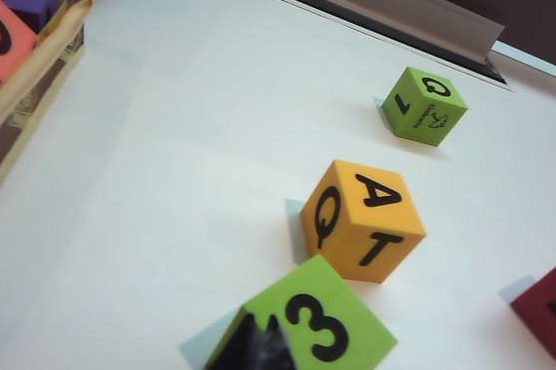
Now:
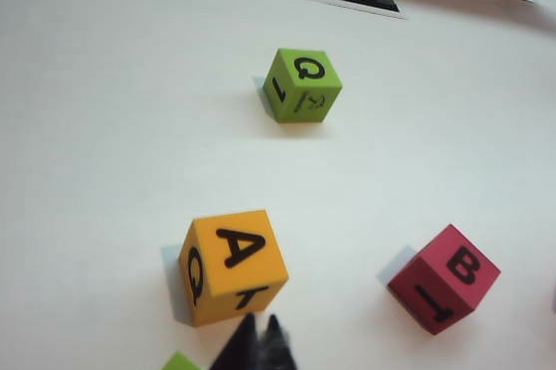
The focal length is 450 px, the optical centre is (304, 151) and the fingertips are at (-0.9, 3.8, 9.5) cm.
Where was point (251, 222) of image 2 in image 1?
[387, 179]
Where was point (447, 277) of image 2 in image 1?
out of view
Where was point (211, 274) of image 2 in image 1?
[350, 205]
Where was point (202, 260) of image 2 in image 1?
[341, 193]
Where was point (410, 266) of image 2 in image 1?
[544, 279]
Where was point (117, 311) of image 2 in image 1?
[241, 237]
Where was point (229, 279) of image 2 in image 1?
[367, 216]
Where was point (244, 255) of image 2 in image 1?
[381, 201]
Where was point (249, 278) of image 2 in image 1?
[386, 222]
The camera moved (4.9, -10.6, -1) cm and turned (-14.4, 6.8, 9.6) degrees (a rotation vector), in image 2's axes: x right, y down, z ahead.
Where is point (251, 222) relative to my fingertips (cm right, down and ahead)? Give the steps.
Same point in image 1: (387, 179)
Lens distortion: small
Without the rotation = (387, 179) rotated by (14.4, -6.8, -9.6) degrees = (328, 56)
Shift in y = 56 - 222 = -166 px
Pixels from centre = 56 - 151 = -95 px
Depth = (focal length * move down - pixels from centre * move ahead) / shift = (450 * (-10.6) - (-95) * (-1)) / (-166) = (-4770 - 95) / (-166) = -4865 / (-166) = 29.3 cm
Right of the camera = (x - centre x) * depth / focal length = (251 - 304) * 29.3 / 450 = -3.5 cm
Down from the camera = (y - centre y) * depth / focal length = (222 - 151) * 29.3 / 450 = 4.6 cm
Offset = (right, down, depth) - fingertips = (-3.5, 4.6, 29.3) - (-0.9, 3.8, 9.5) = (-2.6, 0.8, 19.8) cm
If I closed now, would that point be between the fingertips? no
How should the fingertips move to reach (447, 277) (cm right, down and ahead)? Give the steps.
Same point in image 1: out of view, so can't triangulate
Depth ≈ 32.2 cm
Right of the camera = (x - centre x) * depth / focal length = (447 - 304) * 32.2 / 450 = 10.2 cm
Down from the camera = (y - centre y) * depth / focal length = (277 - 151) * 32.2 / 450 = 9.0 cm
Offset = (right, down, depth) - fingertips = (10.2, 9.0, 32.2) - (-0.9, 3.8, 9.5) = (11.1, 5.2, 22.7) cm
If I closed now, would that point be between the fingertips? no
